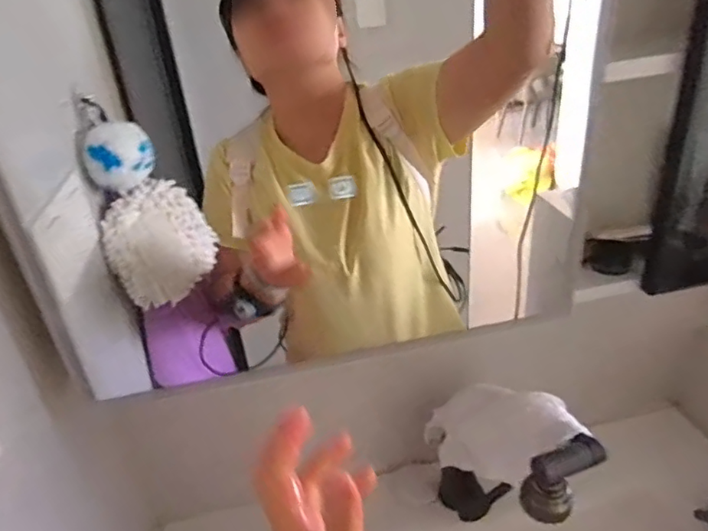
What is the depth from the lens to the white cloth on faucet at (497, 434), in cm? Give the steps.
Edges: (423, 435), (591, 434)
True size parallel to the image plane ≈ 19.3 cm
Apparent size = √((591 - 423)² + (435 - 434)²) = 168 px
Focal length ≈ 570 px
Depth = focal length × true size / apparent size = 570 × 19.3 / 168 = 65.5 cm
